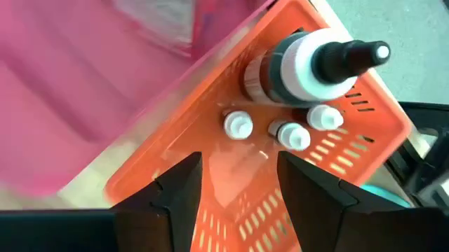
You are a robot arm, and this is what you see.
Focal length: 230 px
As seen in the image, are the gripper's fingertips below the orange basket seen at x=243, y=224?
No.
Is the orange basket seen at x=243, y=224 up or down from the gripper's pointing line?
Move down.
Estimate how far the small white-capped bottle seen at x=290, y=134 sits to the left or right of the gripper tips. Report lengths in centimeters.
3.3 centimeters to the right, approximately.
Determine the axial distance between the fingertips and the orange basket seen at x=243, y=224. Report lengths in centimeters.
5.0 centimeters along the approach axis.
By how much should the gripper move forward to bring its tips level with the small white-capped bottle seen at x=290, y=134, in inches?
1.6 inches from the fingertips.
